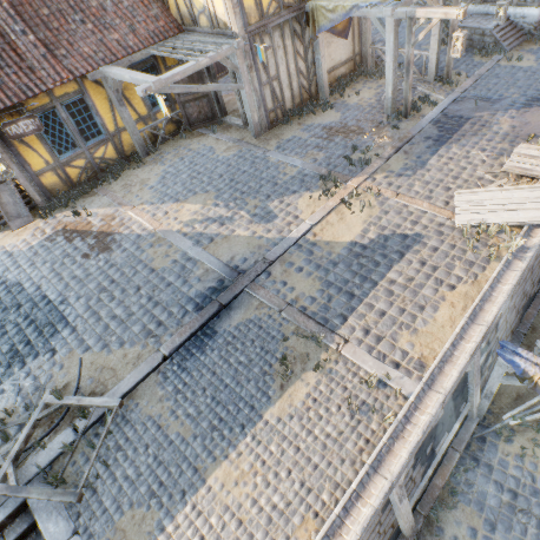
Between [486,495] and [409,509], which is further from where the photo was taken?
[486,495]

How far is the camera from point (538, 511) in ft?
23.0

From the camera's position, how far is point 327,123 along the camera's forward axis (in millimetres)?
12211

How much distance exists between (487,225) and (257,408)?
5.94 meters

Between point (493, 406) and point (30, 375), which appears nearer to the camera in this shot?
point (30, 375)

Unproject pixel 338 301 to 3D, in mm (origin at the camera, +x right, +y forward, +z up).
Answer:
(1367, 7270, -598)

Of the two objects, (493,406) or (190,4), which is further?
(190,4)

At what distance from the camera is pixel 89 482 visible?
5922 mm

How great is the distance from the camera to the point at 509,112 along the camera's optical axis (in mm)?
10519

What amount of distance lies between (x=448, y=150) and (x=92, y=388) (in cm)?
1008

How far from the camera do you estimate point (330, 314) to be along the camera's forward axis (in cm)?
711

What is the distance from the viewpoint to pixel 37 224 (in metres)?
11.4

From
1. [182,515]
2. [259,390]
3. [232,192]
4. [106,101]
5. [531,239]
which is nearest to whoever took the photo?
[182,515]

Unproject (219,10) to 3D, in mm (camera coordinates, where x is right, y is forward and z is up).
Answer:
(-1341, 10293, 7167)

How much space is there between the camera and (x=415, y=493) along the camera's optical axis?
6.84m

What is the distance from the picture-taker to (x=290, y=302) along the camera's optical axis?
7505 mm

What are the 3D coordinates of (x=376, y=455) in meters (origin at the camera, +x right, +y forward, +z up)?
(1.51, 5.25, -2.59)

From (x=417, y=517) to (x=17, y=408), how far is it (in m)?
7.63

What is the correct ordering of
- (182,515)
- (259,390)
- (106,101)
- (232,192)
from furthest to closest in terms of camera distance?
(106,101), (232,192), (259,390), (182,515)

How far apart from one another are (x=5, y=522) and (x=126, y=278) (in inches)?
183

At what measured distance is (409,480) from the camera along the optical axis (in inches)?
253

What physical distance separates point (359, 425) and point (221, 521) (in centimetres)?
230

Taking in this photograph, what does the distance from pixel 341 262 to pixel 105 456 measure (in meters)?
5.41
